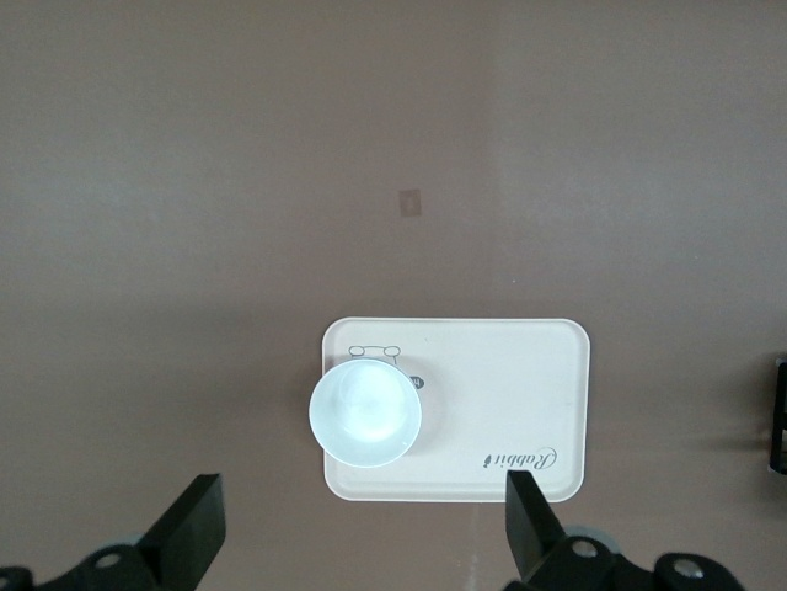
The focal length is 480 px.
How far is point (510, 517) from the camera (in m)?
0.142
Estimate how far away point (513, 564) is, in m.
0.579
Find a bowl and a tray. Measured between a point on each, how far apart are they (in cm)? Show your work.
Bowl: pixel (363, 414), depth ≈ 54.5 cm
Tray: pixel (517, 382), depth ≈ 55.5 cm
Gap in the image plane ≈ 18.2 cm
Depth gap = 55.5 - 54.5 = 1.0 cm
Total distance = √(gap in the image plane² + depth gap²) = √(18.2² + 1.0²) = 18.2 cm
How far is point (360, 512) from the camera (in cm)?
57.7
